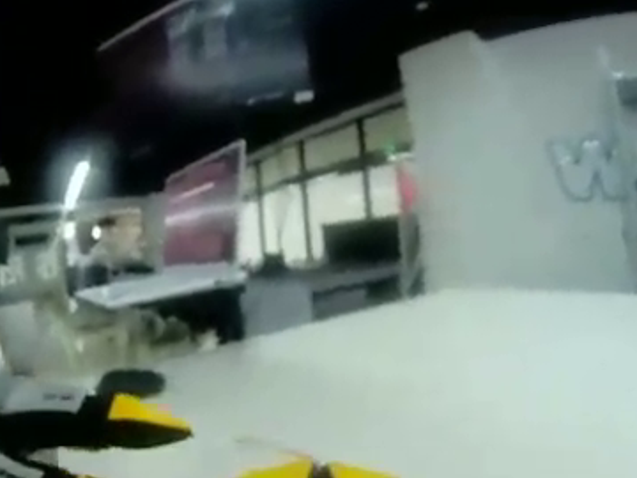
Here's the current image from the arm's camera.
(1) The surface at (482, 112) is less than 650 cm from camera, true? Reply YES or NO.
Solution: YES
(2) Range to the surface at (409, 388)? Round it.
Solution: The camera is 40 cm from the surface at (409, 388).
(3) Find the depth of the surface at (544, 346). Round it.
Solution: 49 cm, roughly.
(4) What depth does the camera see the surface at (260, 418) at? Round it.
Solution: Close to 35 cm.
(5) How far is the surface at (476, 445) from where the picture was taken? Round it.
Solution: It's about 26 cm away.
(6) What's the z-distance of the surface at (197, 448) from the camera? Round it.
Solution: The surface at (197, 448) sits about 28 cm away.
